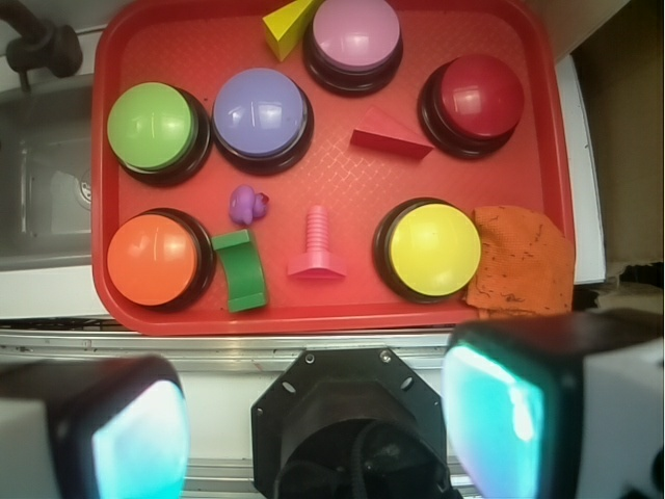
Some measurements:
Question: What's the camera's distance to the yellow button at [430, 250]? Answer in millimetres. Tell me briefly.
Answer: The yellow button at [430, 250] sits 260 mm from the camera.

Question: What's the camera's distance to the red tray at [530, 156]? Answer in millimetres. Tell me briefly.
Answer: The red tray at [530, 156] sits 306 mm from the camera.

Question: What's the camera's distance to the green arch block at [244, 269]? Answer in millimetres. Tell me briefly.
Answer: The green arch block at [244, 269] sits 277 mm from the camera.

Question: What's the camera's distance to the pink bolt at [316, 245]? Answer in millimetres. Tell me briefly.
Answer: The pink bolt at [316, 245] sits 276 mm from the camera.

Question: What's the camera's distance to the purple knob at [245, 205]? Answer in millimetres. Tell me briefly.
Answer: The purple knob at [245, 205] sits 273 mm from the camera.

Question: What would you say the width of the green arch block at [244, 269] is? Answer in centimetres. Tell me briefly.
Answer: The green arch block at [244, 269] has a width of 3.1 cm.

